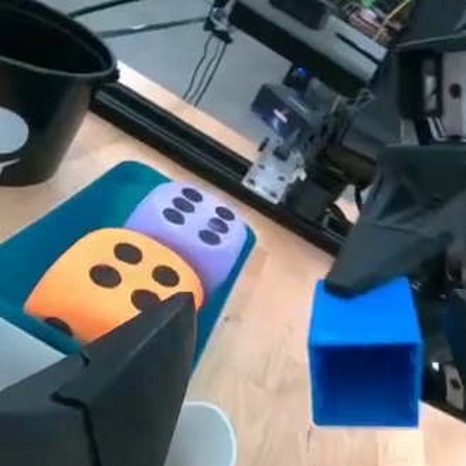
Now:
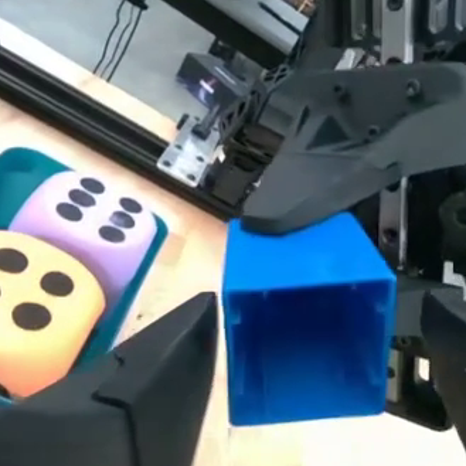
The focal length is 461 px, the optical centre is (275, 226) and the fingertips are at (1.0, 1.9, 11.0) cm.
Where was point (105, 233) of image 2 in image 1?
[204, 235]
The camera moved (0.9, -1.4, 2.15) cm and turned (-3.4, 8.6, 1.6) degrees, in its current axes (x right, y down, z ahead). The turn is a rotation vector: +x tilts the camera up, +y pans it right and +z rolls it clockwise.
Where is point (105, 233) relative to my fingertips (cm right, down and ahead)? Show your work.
Match in image 1: (204, 235)
Lens distortion: small
Without the rotation = (204, 235) rotated by (3.4, -8.6, -1.6) degrees = (131, 210)
Shift in x = 131 - 105 = 26 px
Pixels from centre = 131 - 275 = -144 px
Depth = (focal length * move right - pixels from centre * move ahead) / shift = (461 * 0.9 - (-144) * 2.15) / 26 = (414.9 - (-309.6)) / 26 = 724.5 / 26 = 27.9 cm
Right of the camera = (x - centre x) * depth / focal length = (105 - 275) * 27.9 / 461 = -10.3 cm
Down from the camera = (y - centre y) * depth / focal length = (233 - 226) * 27.9 / 461 = 0.4 cm
Offset = (right, down, depth) - fingertips = (-10.3, 0.4, 27.9) - (1.0, 1.9, 11.0) = (-11.3, -1.5, 16.9) cm
Between the fingers? no
